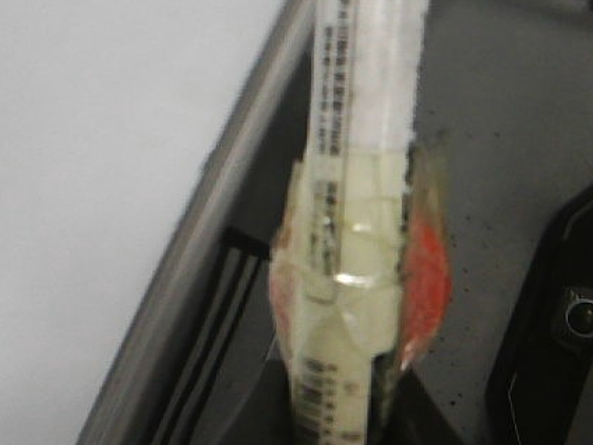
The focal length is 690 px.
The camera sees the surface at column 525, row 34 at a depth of 110.9 centimetres.
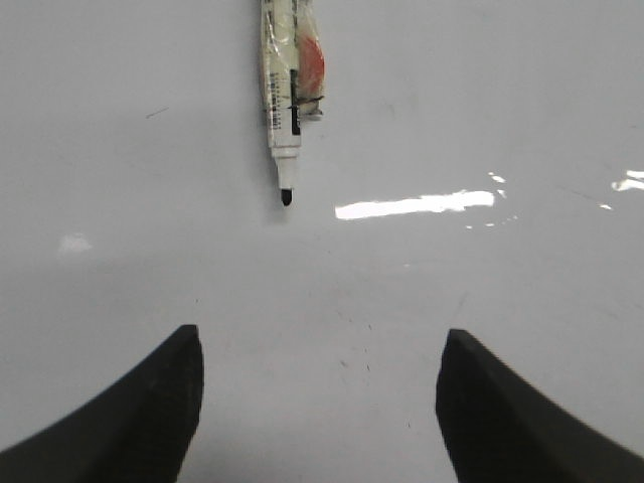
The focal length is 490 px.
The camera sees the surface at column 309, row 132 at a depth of 23.5 centimetres.
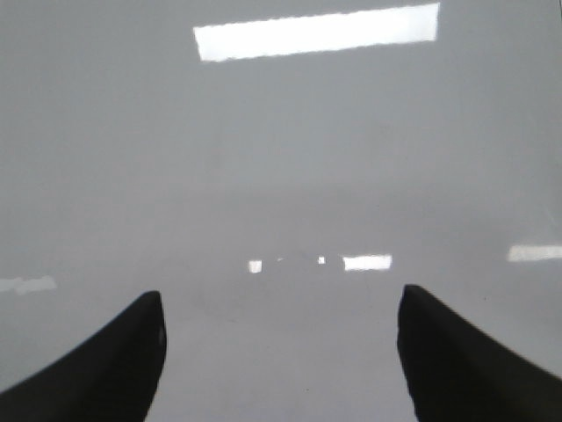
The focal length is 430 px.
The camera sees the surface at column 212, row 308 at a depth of 32.6 centimetres.
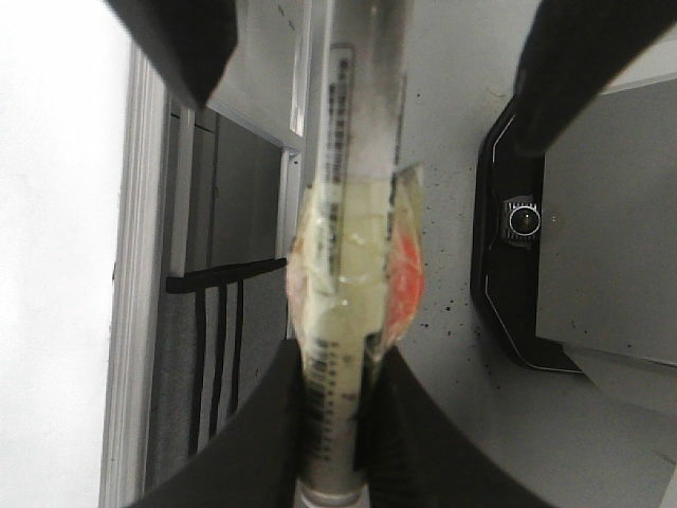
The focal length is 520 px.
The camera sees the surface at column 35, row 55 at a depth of 22.6 centimetres.
